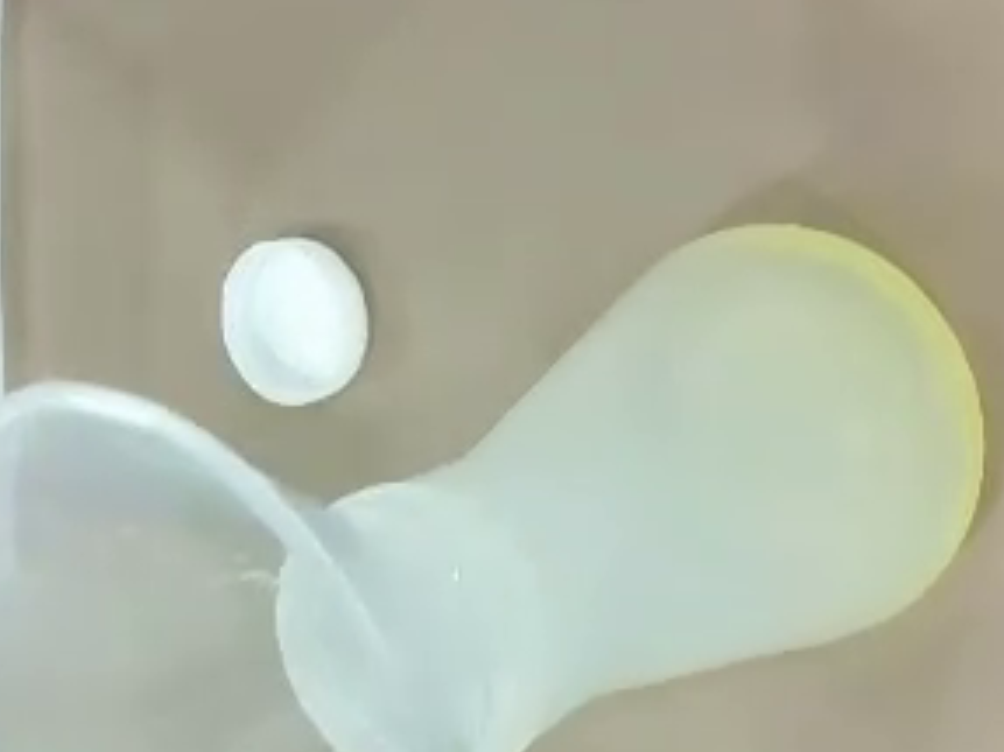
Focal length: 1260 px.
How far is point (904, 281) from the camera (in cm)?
28.4
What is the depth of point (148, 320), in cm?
45.4
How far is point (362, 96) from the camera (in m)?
0.371
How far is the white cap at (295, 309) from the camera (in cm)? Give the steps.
Actual size ≈ 5.3 cm
Endpoints: (295, 239), (295, 403)
Apparent size = 403 - 239 = 164 px
Distance = focal length * actual size / apparent size = 1260 * 5.3 / 164 = 40.7 cm
